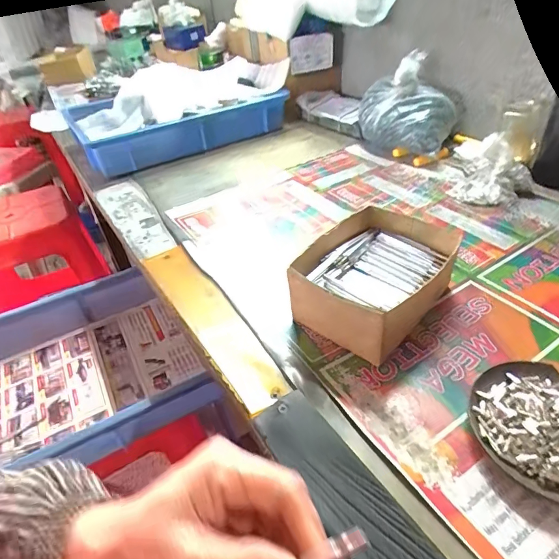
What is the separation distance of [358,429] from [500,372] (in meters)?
0.133

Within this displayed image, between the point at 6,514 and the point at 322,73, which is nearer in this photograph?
the point at 6,514

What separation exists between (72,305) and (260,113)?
50.9 centimetres

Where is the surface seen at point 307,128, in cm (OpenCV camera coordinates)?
(6.0, -33.0, 86.7)

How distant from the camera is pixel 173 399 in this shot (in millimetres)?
490

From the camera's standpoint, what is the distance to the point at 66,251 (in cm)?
105.5

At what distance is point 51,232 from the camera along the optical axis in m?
1.020

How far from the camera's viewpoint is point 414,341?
1.280 feet

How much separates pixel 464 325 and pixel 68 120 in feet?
3.083

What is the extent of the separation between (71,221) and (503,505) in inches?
44.71

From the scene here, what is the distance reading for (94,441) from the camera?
0.457 metres

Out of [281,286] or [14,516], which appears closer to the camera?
[14,516]

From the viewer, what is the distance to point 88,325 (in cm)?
68.2

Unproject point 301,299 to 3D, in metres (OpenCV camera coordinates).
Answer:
(0.022, 0.020, 0.392)

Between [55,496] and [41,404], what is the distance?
0.387m

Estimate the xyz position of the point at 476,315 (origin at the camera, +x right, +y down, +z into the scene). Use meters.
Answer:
(0.204, 0.037, 0.413)

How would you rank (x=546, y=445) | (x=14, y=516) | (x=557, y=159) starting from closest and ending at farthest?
1. (x=14, y=516)
2. (x=546, y=445)
3. (x=557, y=159)

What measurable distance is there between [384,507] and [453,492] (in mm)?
51

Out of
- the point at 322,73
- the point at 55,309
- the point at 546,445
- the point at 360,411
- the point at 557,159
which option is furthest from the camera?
the point at 322,73

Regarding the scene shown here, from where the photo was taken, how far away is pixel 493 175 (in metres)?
0.568

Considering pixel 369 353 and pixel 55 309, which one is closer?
pixel 369 353

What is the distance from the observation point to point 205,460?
207mm

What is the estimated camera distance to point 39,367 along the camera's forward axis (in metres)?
0.627
